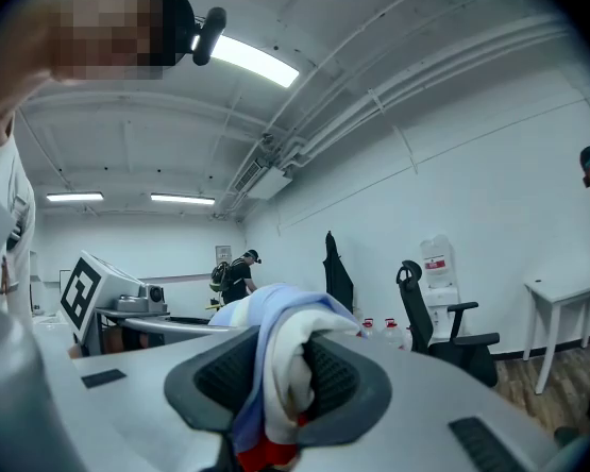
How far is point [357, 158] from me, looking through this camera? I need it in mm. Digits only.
1960
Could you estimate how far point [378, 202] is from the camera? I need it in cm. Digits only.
175.3
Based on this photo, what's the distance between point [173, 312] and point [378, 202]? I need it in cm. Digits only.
414.7
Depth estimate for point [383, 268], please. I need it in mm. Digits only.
1678
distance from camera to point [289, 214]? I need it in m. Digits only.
2.983
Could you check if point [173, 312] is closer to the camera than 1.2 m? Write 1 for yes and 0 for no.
0
